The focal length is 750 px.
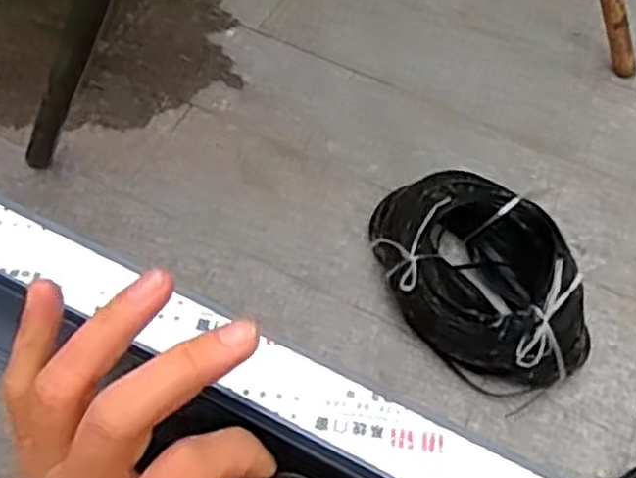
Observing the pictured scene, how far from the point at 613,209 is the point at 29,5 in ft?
4.953

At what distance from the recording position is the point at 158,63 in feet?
6.060

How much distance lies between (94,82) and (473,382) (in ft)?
3.610

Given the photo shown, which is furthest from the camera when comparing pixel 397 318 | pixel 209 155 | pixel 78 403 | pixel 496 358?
pixel 209 155

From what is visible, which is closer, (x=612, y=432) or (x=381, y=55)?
(x=612, y=432)

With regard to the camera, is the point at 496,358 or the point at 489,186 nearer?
the point at 496,358

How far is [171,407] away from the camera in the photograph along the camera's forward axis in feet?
0.828

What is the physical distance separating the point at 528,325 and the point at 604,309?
10.72 inches

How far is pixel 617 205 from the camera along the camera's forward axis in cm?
169.5

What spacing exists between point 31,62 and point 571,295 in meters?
1.340

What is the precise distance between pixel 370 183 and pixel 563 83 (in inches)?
23.77

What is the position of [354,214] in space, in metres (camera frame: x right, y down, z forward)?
(0.080, -0.055, 1.653)

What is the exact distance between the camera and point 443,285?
1.473 meters

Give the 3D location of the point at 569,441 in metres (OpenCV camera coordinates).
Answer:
(0.473, 0.376, 1.432)

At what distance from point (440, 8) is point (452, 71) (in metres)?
0.215

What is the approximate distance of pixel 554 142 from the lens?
1.779 m

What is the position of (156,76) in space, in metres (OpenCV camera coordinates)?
(-0.393, -0.397, 1.831)

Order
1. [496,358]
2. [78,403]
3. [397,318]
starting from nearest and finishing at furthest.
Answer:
[78,403] < [496,358] < [397,318]

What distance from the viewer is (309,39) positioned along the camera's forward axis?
188.6 cm

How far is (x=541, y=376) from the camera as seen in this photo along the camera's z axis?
1.413 metres

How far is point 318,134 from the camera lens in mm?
1761

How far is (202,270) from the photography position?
1580mm

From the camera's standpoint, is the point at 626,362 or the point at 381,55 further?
the point at 381,55
